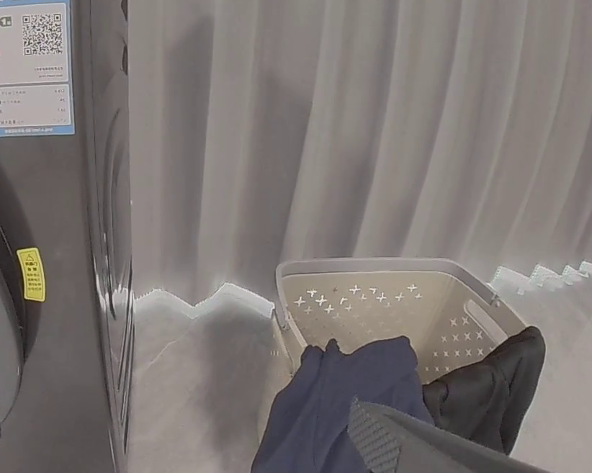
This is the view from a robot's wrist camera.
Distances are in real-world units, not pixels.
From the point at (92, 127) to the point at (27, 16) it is 91 mm.
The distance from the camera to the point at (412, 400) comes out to 404 mm.
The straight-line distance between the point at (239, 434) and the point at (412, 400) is 412 mm.
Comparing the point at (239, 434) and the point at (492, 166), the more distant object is the point at (492, 166).
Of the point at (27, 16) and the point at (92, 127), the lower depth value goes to the point at (27, 16).
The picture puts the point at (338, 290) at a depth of 662 mm.
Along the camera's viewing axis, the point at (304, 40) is 761 mm out.
